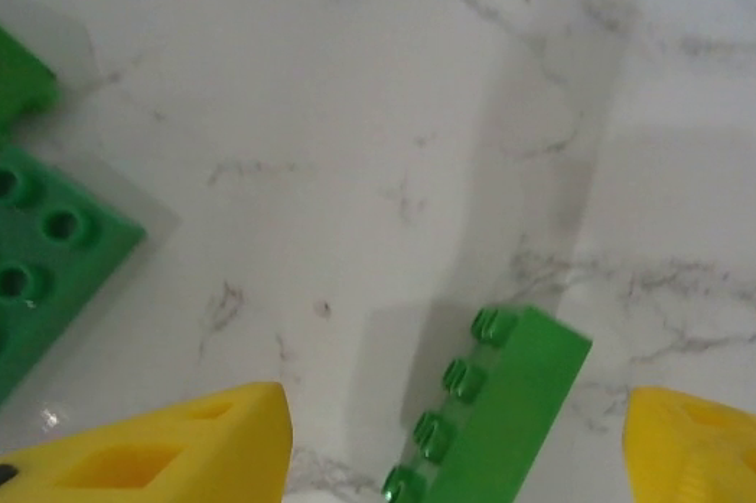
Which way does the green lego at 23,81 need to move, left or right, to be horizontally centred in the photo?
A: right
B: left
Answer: A
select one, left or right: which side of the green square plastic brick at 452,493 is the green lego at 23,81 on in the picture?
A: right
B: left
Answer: B
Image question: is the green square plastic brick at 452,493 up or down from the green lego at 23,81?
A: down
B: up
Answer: A
